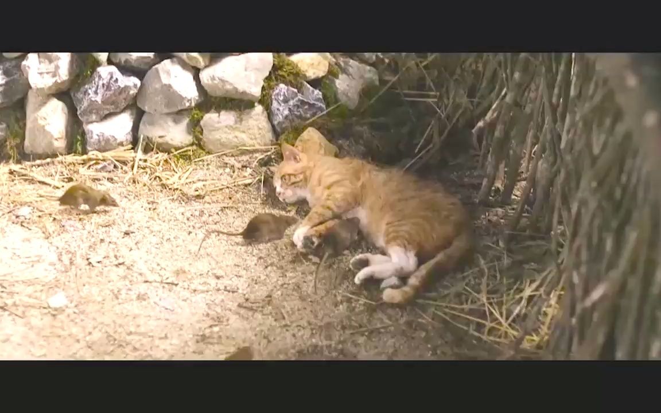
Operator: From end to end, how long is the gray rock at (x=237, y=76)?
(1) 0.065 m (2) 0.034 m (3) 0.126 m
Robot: 3
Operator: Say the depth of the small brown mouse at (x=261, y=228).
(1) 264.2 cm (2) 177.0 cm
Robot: 2
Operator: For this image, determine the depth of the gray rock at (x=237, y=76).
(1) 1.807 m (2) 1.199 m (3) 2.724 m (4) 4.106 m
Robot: 1
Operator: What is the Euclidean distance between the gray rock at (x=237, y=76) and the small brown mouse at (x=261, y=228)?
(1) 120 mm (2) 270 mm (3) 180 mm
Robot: 2
